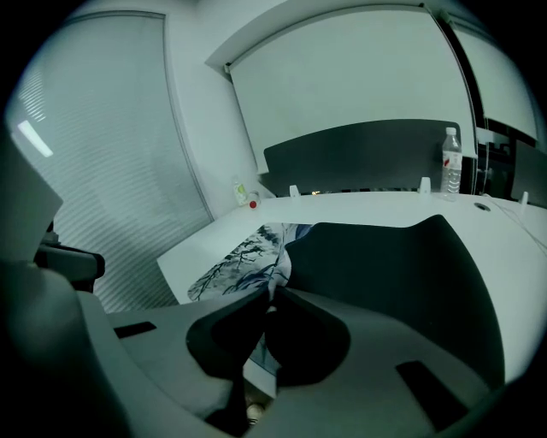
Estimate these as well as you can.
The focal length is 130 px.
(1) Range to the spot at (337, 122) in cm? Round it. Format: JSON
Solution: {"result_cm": 48}
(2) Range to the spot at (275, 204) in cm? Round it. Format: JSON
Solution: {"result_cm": 58}
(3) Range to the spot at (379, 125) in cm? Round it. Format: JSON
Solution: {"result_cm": 29}
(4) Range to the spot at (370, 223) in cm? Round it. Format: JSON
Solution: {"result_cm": 25}
